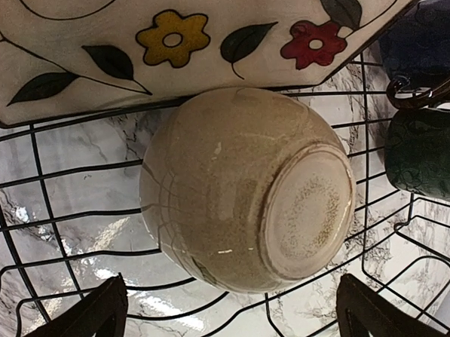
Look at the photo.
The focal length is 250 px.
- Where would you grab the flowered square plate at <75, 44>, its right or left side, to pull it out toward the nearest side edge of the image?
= left
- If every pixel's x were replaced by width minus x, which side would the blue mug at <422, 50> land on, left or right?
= left
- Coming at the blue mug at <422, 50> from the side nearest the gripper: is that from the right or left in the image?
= left
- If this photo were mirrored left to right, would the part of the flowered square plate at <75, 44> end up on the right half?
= yes
